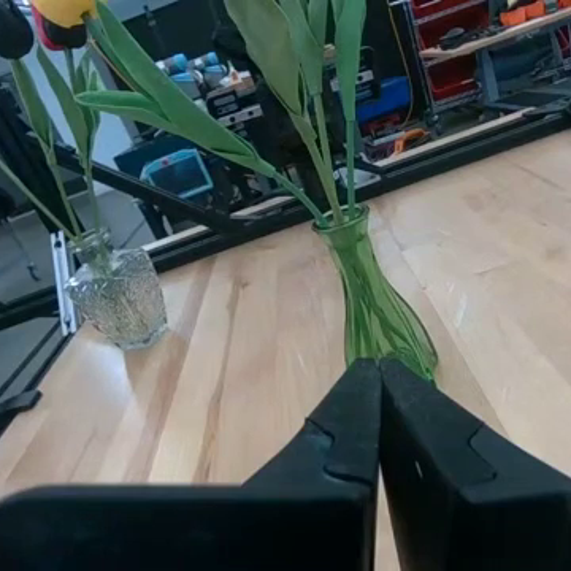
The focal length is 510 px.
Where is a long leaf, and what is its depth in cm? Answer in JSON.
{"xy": [268, 46], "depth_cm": 24.3}
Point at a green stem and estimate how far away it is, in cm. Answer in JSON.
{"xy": [53, 219], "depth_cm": 64.0}
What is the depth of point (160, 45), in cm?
410.0
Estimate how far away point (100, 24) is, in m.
0.234
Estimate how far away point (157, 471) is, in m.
0.358
